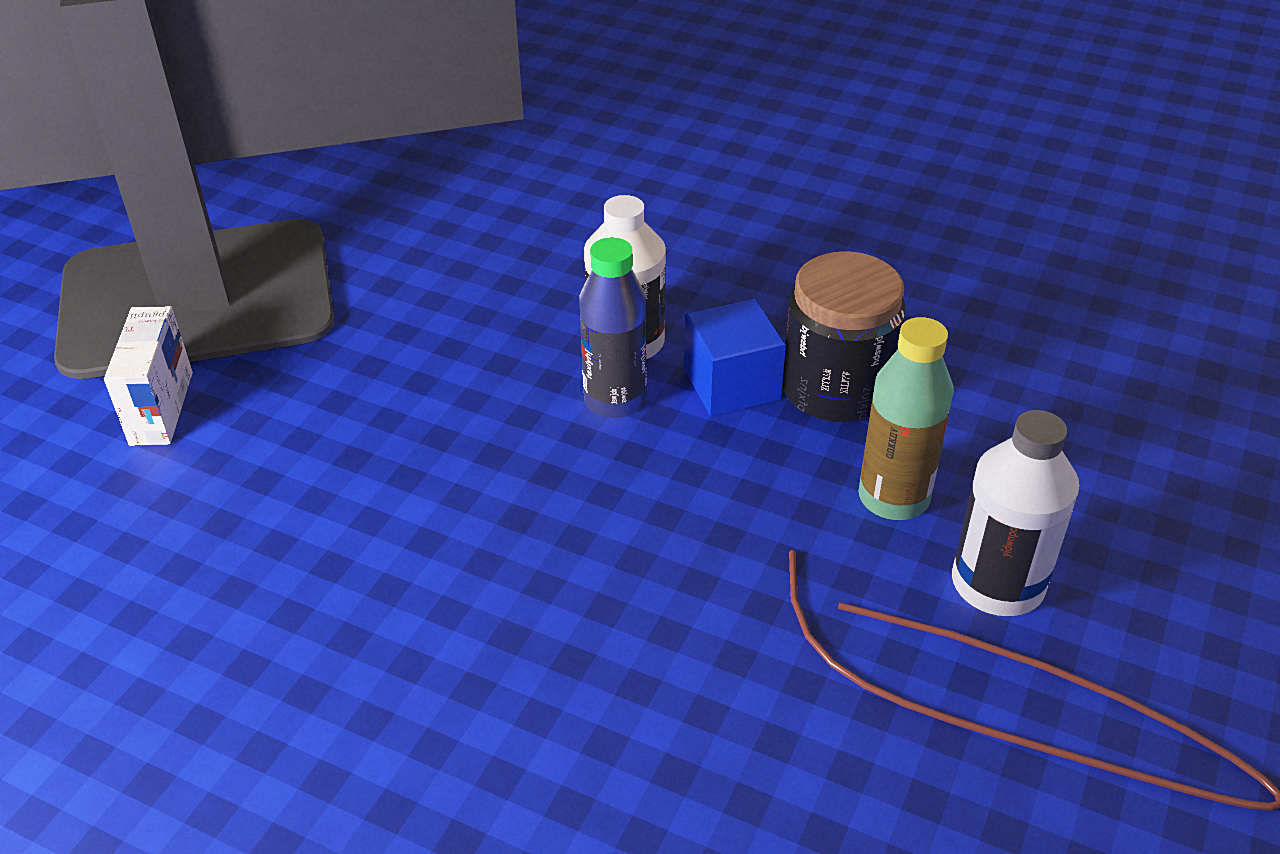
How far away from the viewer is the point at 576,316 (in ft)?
3.626

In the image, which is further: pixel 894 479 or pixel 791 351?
pixel 791 351

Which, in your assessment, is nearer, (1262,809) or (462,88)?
(1262,809)

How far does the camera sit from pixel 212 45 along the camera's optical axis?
38.49 inches

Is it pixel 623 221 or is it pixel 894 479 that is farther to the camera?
pixel 623 221

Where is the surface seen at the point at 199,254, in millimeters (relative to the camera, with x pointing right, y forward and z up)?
(-351, 1062, 137)

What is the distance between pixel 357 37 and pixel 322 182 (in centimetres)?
27.3

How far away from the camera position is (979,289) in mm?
1128

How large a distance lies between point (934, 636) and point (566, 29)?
877mm

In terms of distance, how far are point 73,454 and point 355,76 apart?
0.355 m

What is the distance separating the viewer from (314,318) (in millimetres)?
1090

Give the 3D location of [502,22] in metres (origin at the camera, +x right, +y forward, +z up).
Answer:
(-0.105, 1.022, 0.310)

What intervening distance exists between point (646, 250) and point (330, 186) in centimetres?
39.3

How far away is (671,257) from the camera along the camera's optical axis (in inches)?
45.81

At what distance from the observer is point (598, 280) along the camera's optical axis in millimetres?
942

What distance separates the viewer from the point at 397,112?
105.1 cm

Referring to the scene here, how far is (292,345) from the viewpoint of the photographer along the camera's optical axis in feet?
3.535

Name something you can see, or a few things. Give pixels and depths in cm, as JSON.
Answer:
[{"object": "bottle", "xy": [907, 423], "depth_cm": 87.5}, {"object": "monitor", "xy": [219, 104], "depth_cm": 101.0}]
